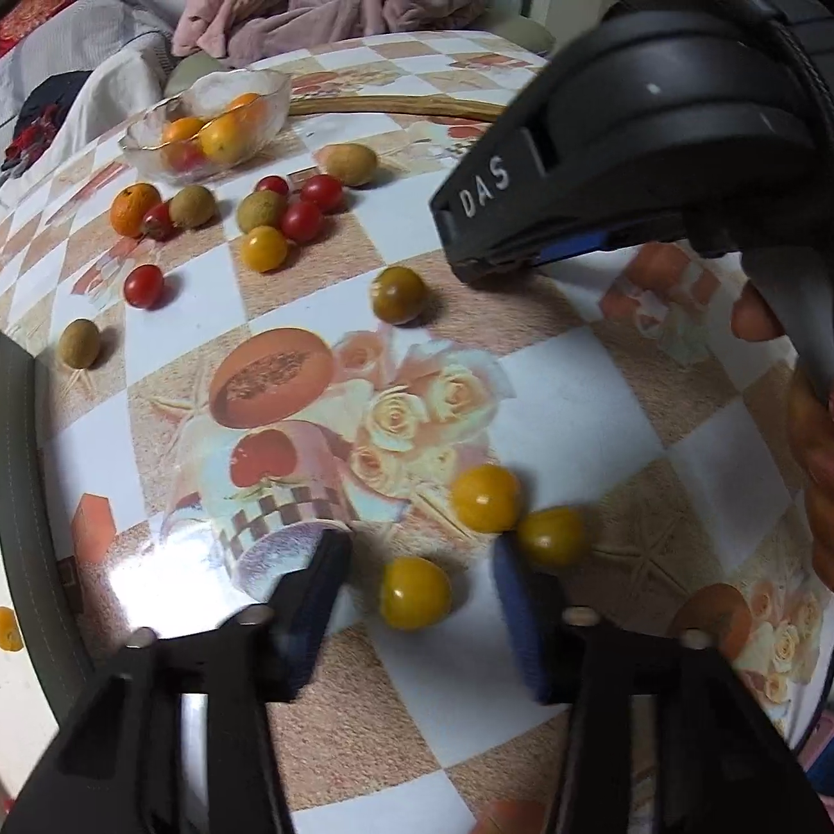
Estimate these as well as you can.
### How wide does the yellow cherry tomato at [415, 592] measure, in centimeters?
Approximately 2.1 cm.

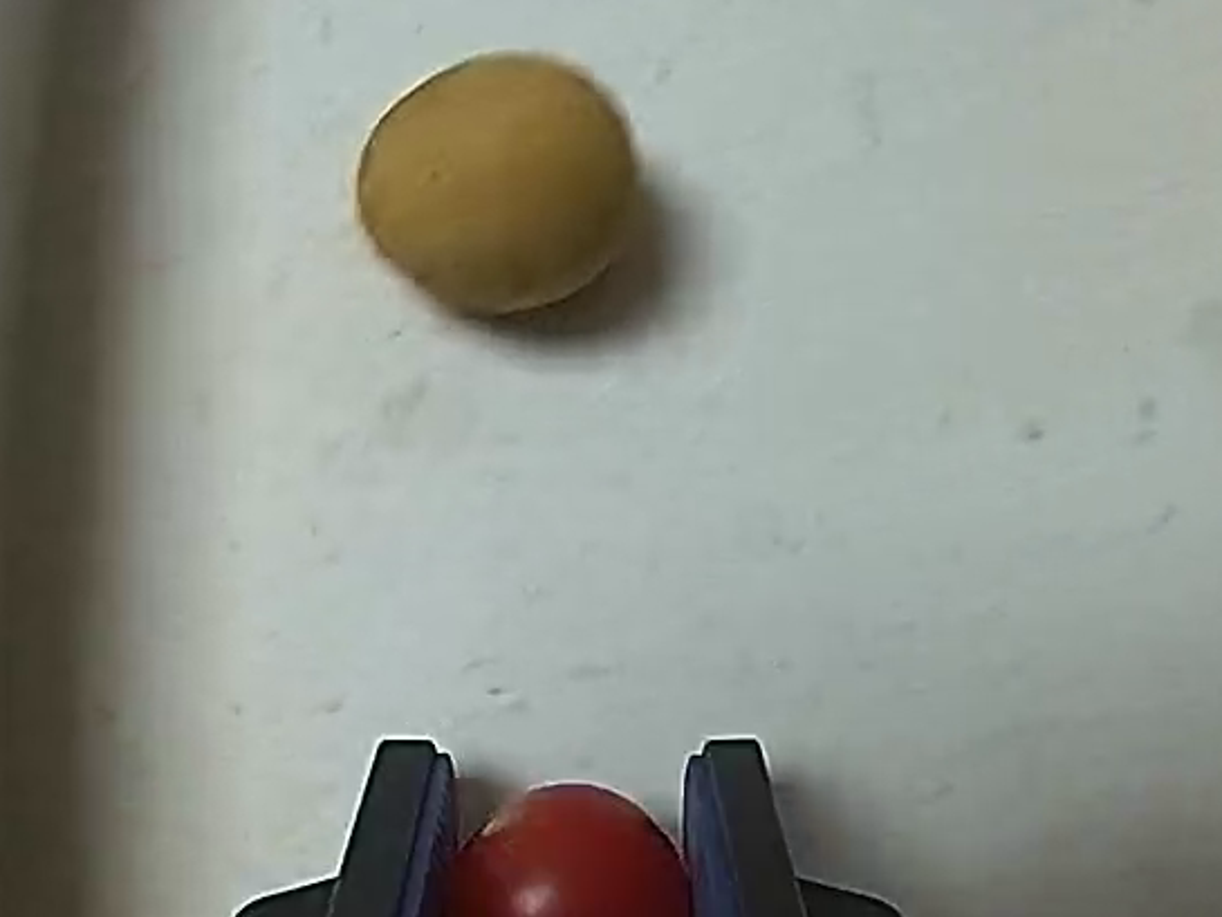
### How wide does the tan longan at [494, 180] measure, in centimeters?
Approximately 2.6 cm.

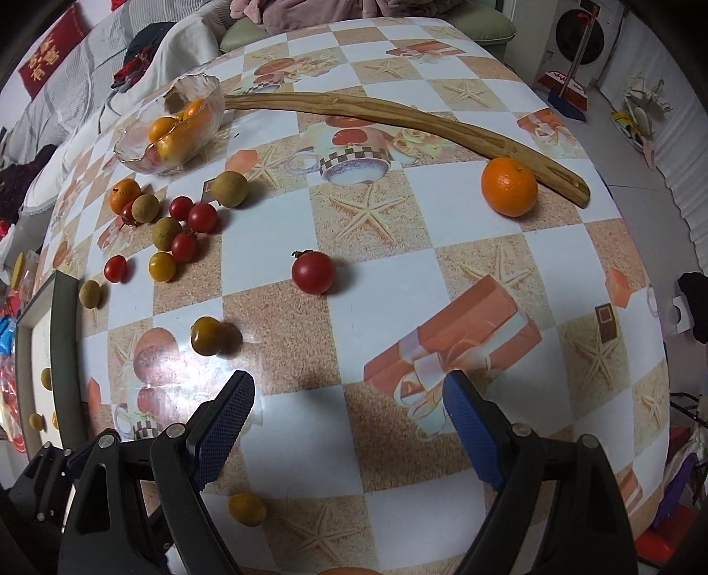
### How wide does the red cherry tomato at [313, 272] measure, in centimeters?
Approximately 2.3 cm.

